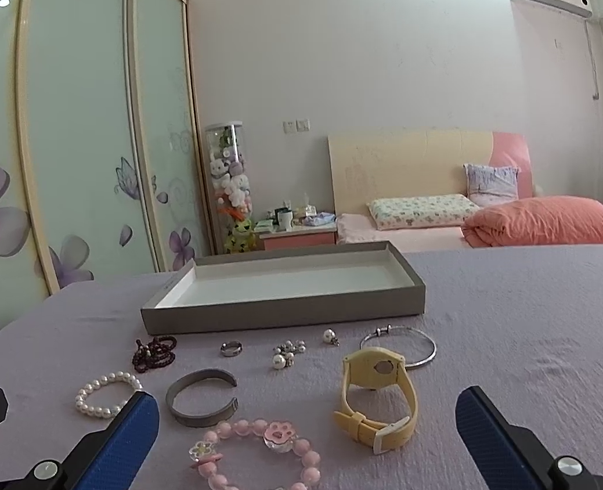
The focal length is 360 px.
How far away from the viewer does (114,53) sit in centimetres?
132.4

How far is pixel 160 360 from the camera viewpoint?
1.089 feet

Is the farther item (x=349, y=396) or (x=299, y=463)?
(x=349, y=396)

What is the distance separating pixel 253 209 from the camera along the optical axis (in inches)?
98.59

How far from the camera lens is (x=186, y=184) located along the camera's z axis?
214.1 centimetres

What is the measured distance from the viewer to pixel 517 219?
1223mm

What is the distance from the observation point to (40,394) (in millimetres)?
278

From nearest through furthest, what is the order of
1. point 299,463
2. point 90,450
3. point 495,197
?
1. point 90,450
2. point 299,463
3. point 495,197

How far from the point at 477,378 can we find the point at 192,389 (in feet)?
0.808

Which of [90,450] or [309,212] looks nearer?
[90,450]

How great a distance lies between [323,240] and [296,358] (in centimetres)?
186.2

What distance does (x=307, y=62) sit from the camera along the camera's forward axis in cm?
225.7

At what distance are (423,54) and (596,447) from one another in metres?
2.621

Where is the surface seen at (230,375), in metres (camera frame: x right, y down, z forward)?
(-0.062, 0.112, 0.290)

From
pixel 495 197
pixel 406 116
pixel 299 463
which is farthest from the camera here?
pixel 406 116

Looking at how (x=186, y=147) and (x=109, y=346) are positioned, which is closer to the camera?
(x=109, y=346)

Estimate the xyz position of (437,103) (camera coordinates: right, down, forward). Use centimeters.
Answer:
(94.2, -102.7, 226.9)

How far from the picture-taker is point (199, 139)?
7.790ft

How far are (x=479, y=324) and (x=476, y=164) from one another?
7.521ft

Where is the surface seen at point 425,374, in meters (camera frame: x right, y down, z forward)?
(0.104, 0.106, 0.272)

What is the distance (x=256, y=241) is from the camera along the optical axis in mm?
2365

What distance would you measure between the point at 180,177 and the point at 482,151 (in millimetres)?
2032

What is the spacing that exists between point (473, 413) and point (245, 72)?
8.462ft
